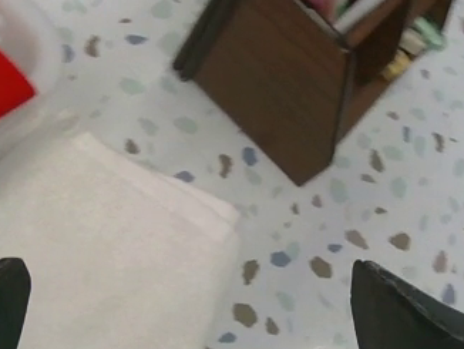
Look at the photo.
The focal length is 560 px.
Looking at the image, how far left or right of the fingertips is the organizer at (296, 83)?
It's 6.0 centimeters to the right.
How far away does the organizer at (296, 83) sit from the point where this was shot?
It's 35.5 centimeters away.
